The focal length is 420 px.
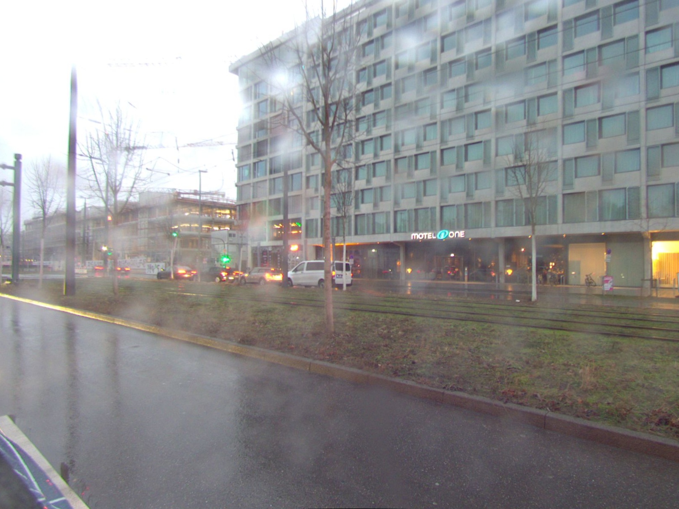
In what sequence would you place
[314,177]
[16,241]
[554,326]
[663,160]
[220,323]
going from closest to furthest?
[554,326]
[220,323]
[16,241]
[663,160]
[314,177]

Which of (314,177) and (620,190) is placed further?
(314,177)

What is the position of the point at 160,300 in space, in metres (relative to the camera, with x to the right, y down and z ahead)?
(-6.70, 1.68, 16.26)

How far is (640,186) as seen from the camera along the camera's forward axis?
1193 inches

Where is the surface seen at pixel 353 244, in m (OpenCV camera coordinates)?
(1.71, -1.11, 50.50)

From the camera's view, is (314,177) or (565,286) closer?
(565,286)

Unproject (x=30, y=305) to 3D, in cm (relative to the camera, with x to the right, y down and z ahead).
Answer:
(-1118, 178, 1591)

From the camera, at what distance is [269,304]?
46.8ft

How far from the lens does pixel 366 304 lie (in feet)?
45.0

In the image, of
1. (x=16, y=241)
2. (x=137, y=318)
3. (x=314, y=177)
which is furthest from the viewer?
(x=314, y=177)

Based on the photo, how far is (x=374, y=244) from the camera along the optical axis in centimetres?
5038

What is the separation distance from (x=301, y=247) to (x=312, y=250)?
8.54 ft

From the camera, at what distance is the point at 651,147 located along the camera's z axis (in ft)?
98.1

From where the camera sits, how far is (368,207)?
48451mm

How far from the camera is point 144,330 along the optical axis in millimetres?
9234

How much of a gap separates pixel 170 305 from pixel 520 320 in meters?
10.9

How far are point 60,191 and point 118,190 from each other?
1008 centimetres

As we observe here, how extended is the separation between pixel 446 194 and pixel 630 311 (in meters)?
30.5

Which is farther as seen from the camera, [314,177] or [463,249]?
[314,177]

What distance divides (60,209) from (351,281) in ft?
53.1

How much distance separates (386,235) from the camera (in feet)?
152

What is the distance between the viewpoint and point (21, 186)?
25.1m

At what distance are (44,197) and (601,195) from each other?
36.7 metres
